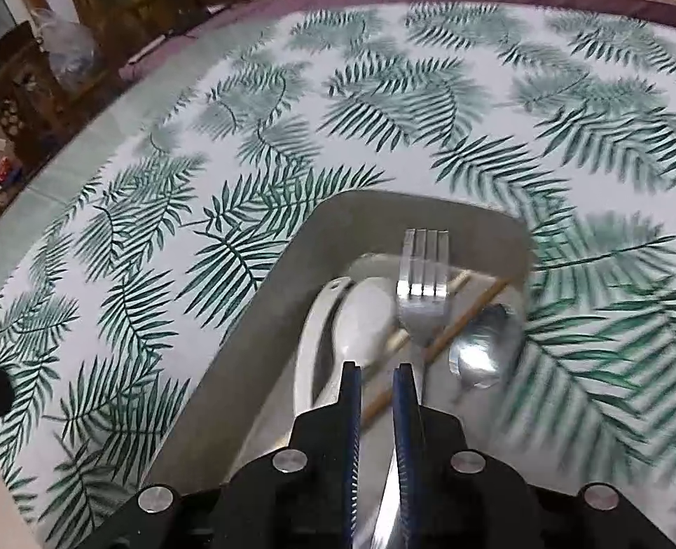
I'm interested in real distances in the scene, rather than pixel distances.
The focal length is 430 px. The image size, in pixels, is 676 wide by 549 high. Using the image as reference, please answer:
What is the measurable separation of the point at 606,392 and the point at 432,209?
13.2 centimetres

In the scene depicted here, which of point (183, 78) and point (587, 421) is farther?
point (183, 78)

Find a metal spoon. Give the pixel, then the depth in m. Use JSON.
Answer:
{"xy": [485, 346], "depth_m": 0.193}

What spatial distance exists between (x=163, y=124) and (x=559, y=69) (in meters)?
0.50

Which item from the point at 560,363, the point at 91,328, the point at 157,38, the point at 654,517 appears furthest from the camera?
the point at 157,38

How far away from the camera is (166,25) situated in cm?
149.3

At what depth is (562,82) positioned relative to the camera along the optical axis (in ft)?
1.14

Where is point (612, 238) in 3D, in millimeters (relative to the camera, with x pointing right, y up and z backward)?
(171, 23, -230)

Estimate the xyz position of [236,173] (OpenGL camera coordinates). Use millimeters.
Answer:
(-96, 95, -392)

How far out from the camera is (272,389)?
234mm

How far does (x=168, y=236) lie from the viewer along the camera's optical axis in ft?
1.19

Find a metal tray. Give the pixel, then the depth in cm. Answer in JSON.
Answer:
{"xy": [265, 360], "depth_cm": 22.6}

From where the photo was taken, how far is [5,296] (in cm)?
41.3

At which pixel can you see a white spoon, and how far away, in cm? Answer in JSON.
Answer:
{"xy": [356, 325], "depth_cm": 21.9}

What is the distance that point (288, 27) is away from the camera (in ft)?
2.19

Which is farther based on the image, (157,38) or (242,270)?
(157,38)

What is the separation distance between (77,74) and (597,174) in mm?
1843

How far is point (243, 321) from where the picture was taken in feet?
0.68

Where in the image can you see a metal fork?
[422, 283]

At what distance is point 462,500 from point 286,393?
16.8cm

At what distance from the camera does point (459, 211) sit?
0.21 metres
